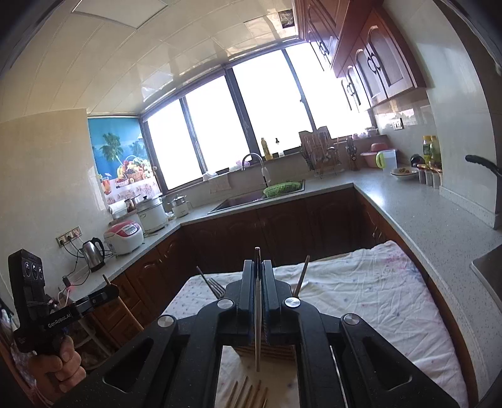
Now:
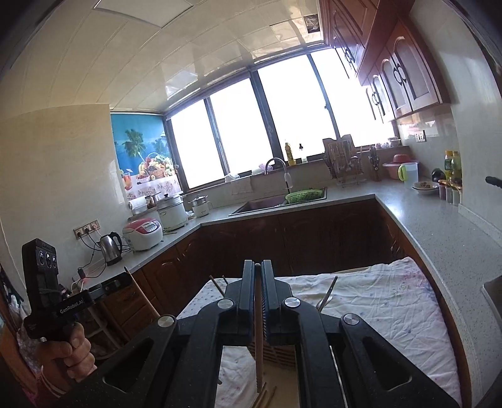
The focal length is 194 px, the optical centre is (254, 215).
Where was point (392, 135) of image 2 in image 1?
[369, 125]
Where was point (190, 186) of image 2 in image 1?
[169, 187]
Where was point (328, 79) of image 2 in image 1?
[303, 73]
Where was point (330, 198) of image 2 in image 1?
[308, 189]
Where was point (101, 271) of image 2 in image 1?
[85, 277]
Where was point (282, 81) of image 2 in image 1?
[257, 77]
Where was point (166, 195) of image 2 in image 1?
[145, 197]
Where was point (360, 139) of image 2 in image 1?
[337, 131]
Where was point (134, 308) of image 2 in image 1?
[120, 313]
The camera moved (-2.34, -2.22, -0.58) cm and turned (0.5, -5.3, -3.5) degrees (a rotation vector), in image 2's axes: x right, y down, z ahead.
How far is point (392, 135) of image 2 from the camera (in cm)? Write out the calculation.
Same point in image 1: (369, 125)
Lens distortion: too large to triangulate
Depth ≈ 143.4 cm
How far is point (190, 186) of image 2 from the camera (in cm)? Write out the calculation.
Same point in image 1: (169, 187)
Lens distortion: too large to triangulate
Depth ≈ 250.3 cm
